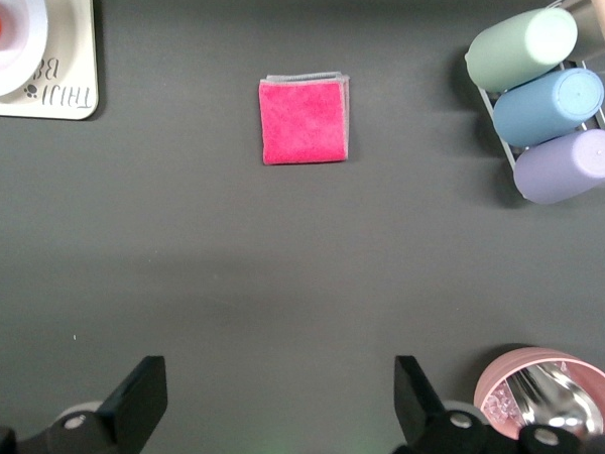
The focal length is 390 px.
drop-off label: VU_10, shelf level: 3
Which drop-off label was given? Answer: The drop-off label is VU_10.
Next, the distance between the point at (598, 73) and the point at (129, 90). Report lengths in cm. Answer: 65.1
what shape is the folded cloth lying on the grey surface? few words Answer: Roughly square
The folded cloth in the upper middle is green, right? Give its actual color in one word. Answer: Pink
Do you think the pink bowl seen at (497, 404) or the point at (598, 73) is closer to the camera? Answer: point at (598, 73)
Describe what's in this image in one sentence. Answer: A grey surface seen from above with a folded pink cloth, pastel cups in a rack at upper right, a pink bowl holding a shiny metal item at lower right, part of a cream tray with lettering at upper left, and black gripper fingers along the bottom edge.
